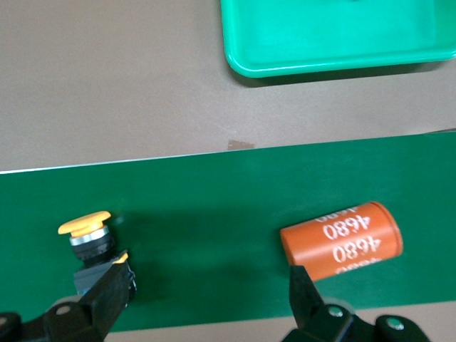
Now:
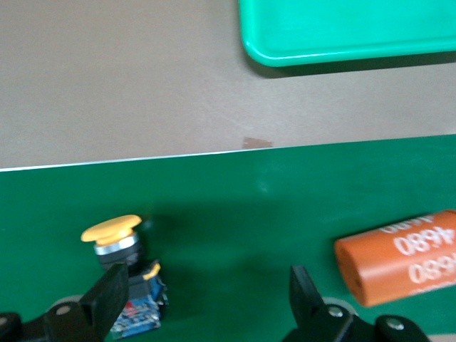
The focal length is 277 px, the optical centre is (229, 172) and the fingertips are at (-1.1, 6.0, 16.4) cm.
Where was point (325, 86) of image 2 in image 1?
[300, 94]
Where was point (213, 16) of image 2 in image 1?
[200, 33]
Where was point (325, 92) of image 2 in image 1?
[300, 99]
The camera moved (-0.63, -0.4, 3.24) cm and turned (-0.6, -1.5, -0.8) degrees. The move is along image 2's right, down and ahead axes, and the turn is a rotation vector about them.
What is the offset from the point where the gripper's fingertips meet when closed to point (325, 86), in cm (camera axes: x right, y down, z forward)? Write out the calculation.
In image 1: (300, 94)
Lens distortion: small
Without the rotation = (300, 94) rotated by (0.6, 1.5, 0.8) degrees = (309, 91)
Shift in x = 309 − 325 = -16 px
Pixels from centre = 309 − 229 = 80 px
Depth = (focal length × move right − pixels from centre × move ahead) / shift = (277 × (-0.63) − 80 × 3.24) / (-16) = (-174.51 − 259.2) / (-16) = -433.71 / (-16) = 27.1 cm
Right of the camera = (x − centre x) × depth / focal length = (325 − 229) × 27.1 / 277 = 9.4 cm
Down from the camera = (y − centre y) × depth / focal length = (86 − 172) × 27.1 / 277 = -8.4 cm
From the fingertips = (right, down, depth) − fingertips = (9.4, -8.4, 27.1) − (-1.1, 6.0, 16.4) = (10.5, -14.4, 10.7) cm
If I closed now, would that point be between the fingertips? no
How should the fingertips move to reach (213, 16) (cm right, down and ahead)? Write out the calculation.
In image 1: (200, 33)
Lens distortion: small
Without the rotation = (200, 33) rotated by (0.6, 1.5, 0.8) degrees = (209, 29)
Shift in y = 29 − 16 = 13 px
Pixels from centre = 29 − 172 = -143 px
Depth = (focal length × move down − pixels from centre × move ahead) / shift = (277 × (-0.4) − (-143) × 3.24) / 13 = (-110.8 − (-463.32)) / 13 = 352.52 / 13 = 27.1 cm
Right of the camera = (x − centre x) × depth / focal length = (213 − 229) × 27.1 / 277 = -1.6 cm
Down from the camera = (y − centre y) × depth / focal length = (16 − 172) × 27.1 / 277 = -15.3 cm
From the fingertips = (right, down, depth) − fingertips = (-1.6, -15.3, 27.1) − (-1.1, 6.0, 16.4) = (-0.5, -21.3, 10.7) cm
If I closed now, would that point be between the fingertips? no
